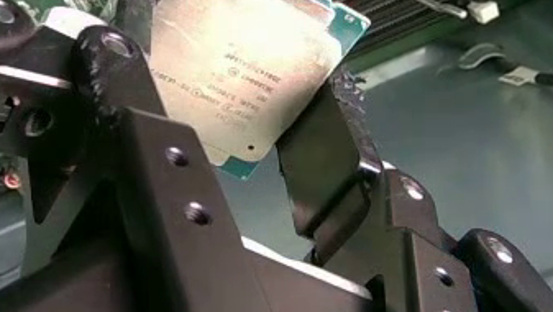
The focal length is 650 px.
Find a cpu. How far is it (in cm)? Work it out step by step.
Position in the image: (246, 68)
Edges: (153, 12), (308, 101)
Apparent span = sqrt((308 - 153)^2 + (101 - 12)^2) = 179 px
Real span ≈ 4.1 cm
Distance from the camera = focal length * real span / apparent span = 650 * 4.1 / 179 = 14.9 cm
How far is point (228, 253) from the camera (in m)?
0.076
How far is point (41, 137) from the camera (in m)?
0.112
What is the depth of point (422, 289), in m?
0.088
